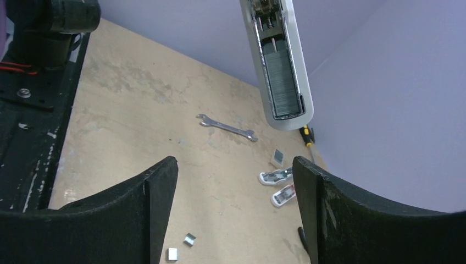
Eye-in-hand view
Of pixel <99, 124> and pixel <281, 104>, pixel <99, 124> is lower.
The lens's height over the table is 0.31 m.
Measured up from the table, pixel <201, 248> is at 0.00 m.
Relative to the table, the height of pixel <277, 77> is 0.27 m.
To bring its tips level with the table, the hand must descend 0.22 m.
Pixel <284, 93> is 0.27 m above the table.
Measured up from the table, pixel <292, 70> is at 0.28 m.
